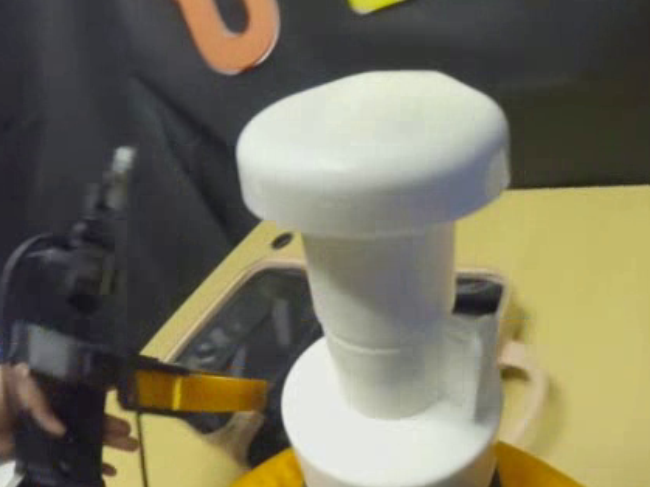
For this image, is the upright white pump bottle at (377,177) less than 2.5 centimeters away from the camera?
Nope.
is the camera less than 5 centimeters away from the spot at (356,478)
Nope.
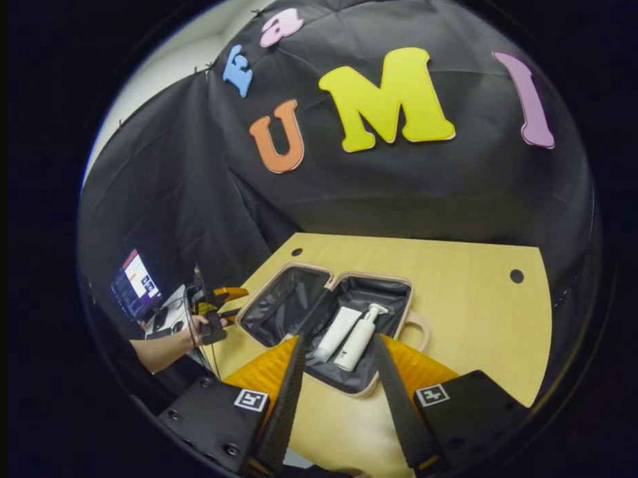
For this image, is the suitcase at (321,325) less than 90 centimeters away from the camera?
Yep.
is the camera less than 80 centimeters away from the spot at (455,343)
Yep.
